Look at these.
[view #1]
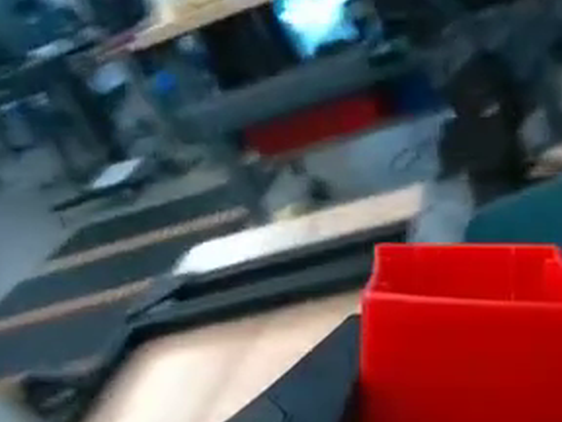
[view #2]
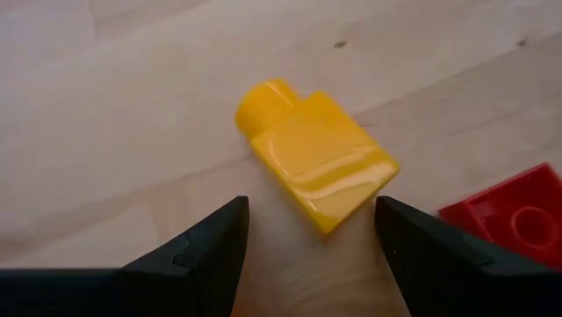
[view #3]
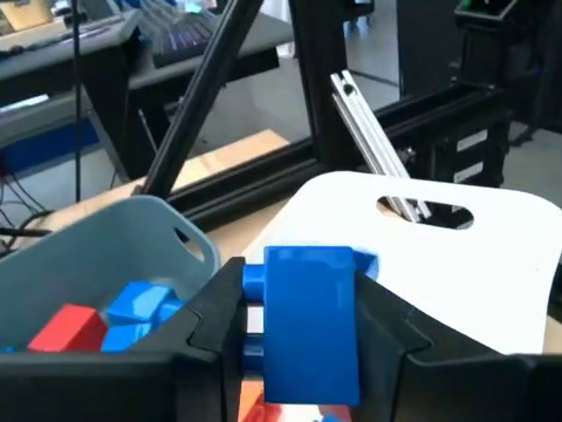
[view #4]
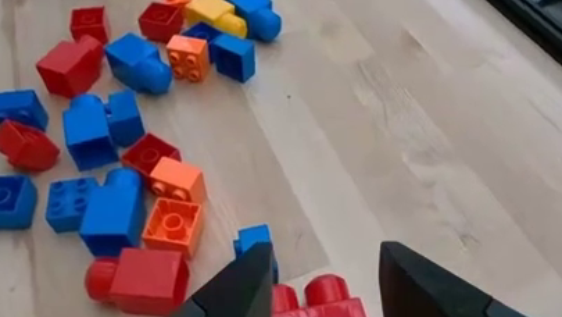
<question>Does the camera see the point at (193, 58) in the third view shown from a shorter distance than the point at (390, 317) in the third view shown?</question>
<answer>Nope</answer>
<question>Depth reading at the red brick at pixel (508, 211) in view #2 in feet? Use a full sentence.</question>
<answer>Along the camera's viewing axis, the red brick at pixel (508, 211) in view #2 is 0.3 feet out.</answer>
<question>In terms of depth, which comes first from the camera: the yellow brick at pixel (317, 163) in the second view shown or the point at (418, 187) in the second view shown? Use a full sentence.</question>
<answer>Of the yellow brick at pixel (317, 163) in the second view shown and the point at (418, 187) in the second view shown, the shallower in depth is the yellow brick at pixel (317, 163) in the second view shown.</answer>
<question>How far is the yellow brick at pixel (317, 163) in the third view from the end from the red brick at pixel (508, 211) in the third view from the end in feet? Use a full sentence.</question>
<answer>The 3D distance between the yellow brick at pixel (317, 163) in the third view from the end and the red brick at pixel (508, 211) in the third view from the end comes to 0.2 feet.</answer>
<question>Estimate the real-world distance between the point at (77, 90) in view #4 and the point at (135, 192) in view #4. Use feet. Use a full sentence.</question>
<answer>The actual distance between the point at (77, 90) in view #4 and the point at (135, 192) in view #4 is close to 0.5 feet.</answer>
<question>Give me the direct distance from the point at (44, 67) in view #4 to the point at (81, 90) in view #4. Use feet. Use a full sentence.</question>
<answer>Between the point at (44, 67) in view #4 and the point at (81, 90) in view #4, the distance is 0.1 feet.</answer>
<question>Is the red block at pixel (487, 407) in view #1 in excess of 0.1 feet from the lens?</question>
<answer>Yep</answer>
